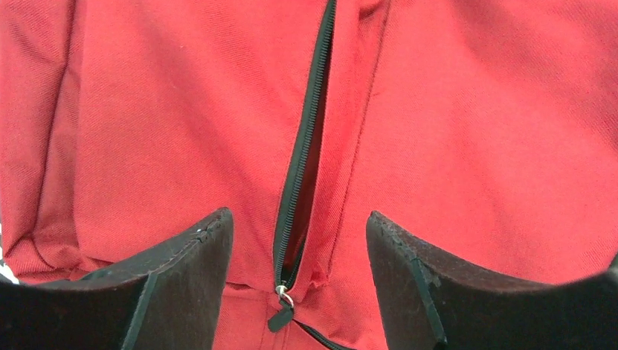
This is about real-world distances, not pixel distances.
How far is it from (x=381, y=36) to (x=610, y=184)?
168mm

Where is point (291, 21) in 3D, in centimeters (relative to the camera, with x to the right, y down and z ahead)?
(-1.0, -8.9, 18.6)

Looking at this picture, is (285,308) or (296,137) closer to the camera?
(296,137)

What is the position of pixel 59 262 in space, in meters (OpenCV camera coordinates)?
(-0.170, 0.060, 0.214)

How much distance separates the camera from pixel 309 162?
0.625ft

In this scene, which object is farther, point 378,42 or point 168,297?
point 378,42

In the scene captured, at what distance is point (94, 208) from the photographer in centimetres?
21.5

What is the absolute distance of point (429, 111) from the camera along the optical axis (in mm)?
221

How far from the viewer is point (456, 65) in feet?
0.71

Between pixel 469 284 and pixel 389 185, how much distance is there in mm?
166

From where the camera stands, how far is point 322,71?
18.4 centimetres

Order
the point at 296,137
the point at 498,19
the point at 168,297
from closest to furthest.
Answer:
the point at 168,297
the point at 296,137
the point at 498,19

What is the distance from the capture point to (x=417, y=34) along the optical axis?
0.710 feet

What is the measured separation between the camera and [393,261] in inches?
4.14

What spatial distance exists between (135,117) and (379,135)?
0.16m

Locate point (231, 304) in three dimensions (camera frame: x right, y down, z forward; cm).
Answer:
(-6.0, 10.0, 24.5)

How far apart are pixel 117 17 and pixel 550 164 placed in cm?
28.7

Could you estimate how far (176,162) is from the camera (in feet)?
0.69

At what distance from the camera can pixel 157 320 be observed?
0.234 ft

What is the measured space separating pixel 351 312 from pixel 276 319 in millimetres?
55

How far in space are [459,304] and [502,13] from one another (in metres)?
0.22

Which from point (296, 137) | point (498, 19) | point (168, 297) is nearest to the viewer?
point (168, 297)

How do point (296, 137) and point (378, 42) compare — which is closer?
point (296, 137)
